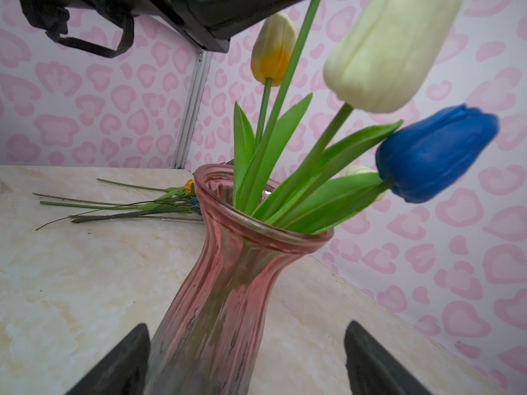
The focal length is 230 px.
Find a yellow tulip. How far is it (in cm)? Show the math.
Pixel: (378, 65)
Edges: (356, 22), (430, 68)
Apparent size = √((430 − 356)² + (68 − 22)²) = 87 px
Actual size ≈ 2.7 cm
Depth = focal length × actual size ÷ apparent size = 230 × 2.7 ÷ 87 = 7.1 cm
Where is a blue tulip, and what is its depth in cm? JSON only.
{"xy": [430, 152], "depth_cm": 9.5}
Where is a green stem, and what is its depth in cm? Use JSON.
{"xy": [269, 80], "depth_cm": 16.7}
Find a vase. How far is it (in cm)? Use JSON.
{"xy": [205, 341], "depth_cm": 16.0}
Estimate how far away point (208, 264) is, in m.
0.155
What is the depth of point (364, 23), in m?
0.072
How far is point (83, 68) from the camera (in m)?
0.565
